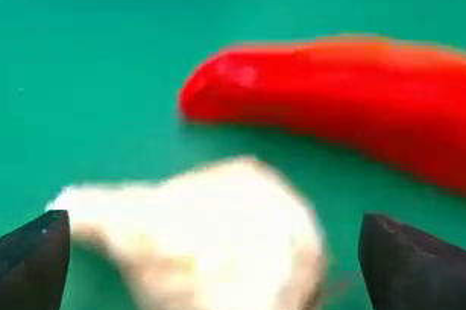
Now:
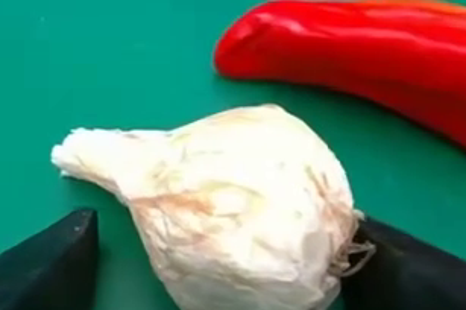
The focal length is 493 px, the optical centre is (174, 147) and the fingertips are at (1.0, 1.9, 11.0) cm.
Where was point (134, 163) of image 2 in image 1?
[122, 221]
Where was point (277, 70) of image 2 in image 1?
[238, 116]
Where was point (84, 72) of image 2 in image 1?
[59, 125]
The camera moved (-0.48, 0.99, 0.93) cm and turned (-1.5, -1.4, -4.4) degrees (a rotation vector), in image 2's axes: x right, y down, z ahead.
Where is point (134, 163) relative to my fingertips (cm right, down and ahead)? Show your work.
Same point in image 1: (122, 221)
Lens distortion: small
Corrected for the turn = (122, 221) rotated by (1.5, 1.4, 4.4) degrees = (129, 204)
Parallax in y = 204 − 163 = 41 px
Pixels from centre = 204 − 147 = 57 px
Depth = (focal length × move down − pixels from centre × move ahead) ÷ parallax = (493 × 0.99 − 57 × 0.93) ÷ 41 = (488.07 − 53.01) ÷ 41 = 435.06 ÷ 41 = 10.6 cm
Right of the camera = (x − centre x) × depth ÷ focal length = (134 − 174) × 10.6 ÷ 493 = -0.9 cm
Down from the camera = (y − centre y) × depth ÷ focal length = (163 − 147) × 10.6 ÷ 493 = 0.3 cm
From the fingertips = (right, down, depth) − fingertips = (-0.9, 0.3, 10.6) − (1.0, 1.9, 11.0) = (-1.9, -1.6, -0.4) cm
Would the fingertips close on that exact spot? maybe
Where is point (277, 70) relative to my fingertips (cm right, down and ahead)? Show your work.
Same point in image 1: (238, 116)
Lens distortion: small
Corrected for the turn = (238, 116) rotated by (1.5, 1.4, 4.4) degrees = (253, 108)
Parallax in y = 108 − 70 = 38 px
Pixels from centre = 108 − 147 = -39 px
Depth = (focal length × move down − pixels from centre × move ahead) ÷ parallax = (493 × 0.99 − (-39) × 0.93) ÷ 38 = (488.07 − (-36.27)) ÷ 38 = 524.34 ÷ 38 = 13.8 cm
Right of the camera = (x − centre x) × depth ÷ focal length = (277 − 174) × 13.8 ÷ 493 = 2.9 cm
Down from the camera = (y − centre y) × depth ÷ focal length = (70 − 147) × 13.8 ÷ 493 = -2.2 cm
From the fingertips = (right, down, depth) − fingertips = (2.9, -2.2, 13.8) − (1.0, 1.9, 11.0) = (1.9, -4.1, 2.8) cm
Would the fingertips close on that exact spot? no
